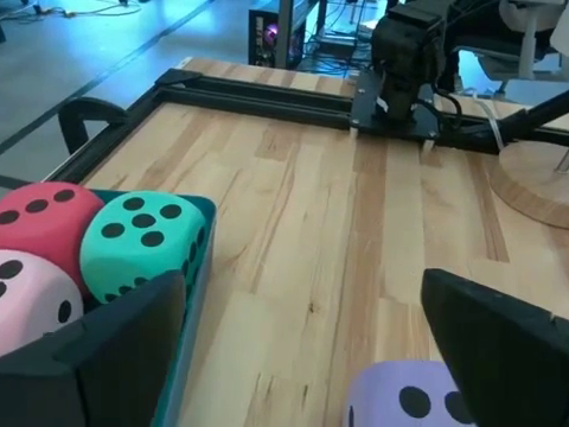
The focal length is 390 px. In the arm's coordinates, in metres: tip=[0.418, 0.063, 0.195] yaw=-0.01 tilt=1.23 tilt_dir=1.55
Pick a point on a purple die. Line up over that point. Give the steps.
Purple die: pixel (413, 397)
Where the gripper would land: below the image
Error right in the image ≈ 0.069 m
Error up in the image ≈ 0.026 m
Image right, in the arm's axes = (cos(yaw), sin(yaw)) = (cos(-0.01), sin(-0.01)) = (1.000, -0.010)
Image up, in the arm's axes = (-sin(yaw), cos(yaw)) = (0.010, 1.000)
Move = error right * image right + error up * image up = 0.069 * (1.000, -0.010) + 0.026 * (0.010, 1.000) = (0.069, 0.025) m
Goal = tip + move = (0.418, 0.063) + (0.069, 0.025) = (0.487, 0.088) m
Length of the move = sqrt(0.069^2 + 0.025^2) = 0.073 m
Already lined up (within 0.02 m)? 0.073 >= 0.02, so no
